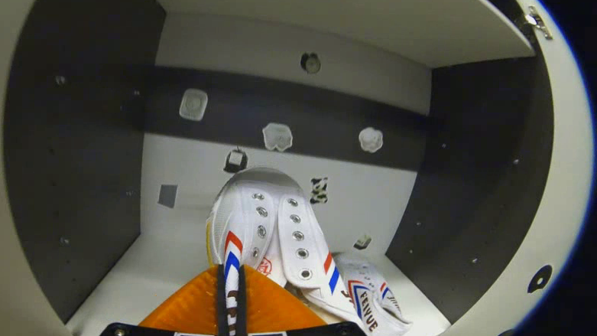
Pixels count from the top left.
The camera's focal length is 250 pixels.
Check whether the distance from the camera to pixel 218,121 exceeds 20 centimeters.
Yes
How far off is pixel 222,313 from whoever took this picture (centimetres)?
8.3 centimeters
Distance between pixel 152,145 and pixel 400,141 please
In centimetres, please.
37.6 centimeters
